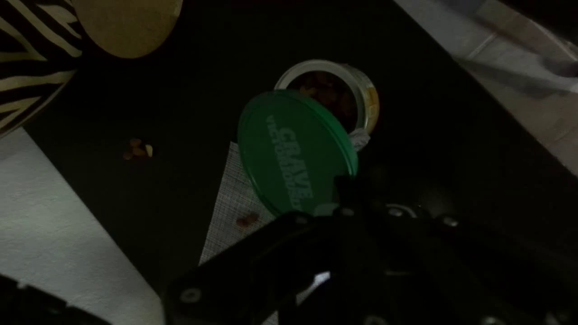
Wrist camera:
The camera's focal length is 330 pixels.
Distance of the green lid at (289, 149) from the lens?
Close to 0.183 m.
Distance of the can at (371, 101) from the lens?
Close to 0.282 m.
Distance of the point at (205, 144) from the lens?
Close to 0.408 m.
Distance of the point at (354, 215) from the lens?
Close to 0.125 m.
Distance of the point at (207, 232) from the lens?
Close to 0.439 m.
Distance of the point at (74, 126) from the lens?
Close to 0.500 m.
